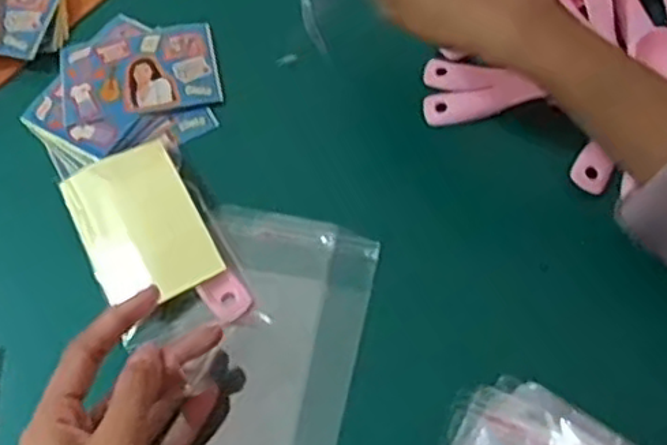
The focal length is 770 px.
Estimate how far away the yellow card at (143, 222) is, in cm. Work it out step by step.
Opposite edges: (109, 156), (174, 298)
True span ≈ 8.2 cm
Span in pixels = √((174 − 109)² + (298 − 156)²) = 156 px
Distance from the camera = focal length × true span / span in pixels = 770 × 8.2 / 156 = 40.5 cm
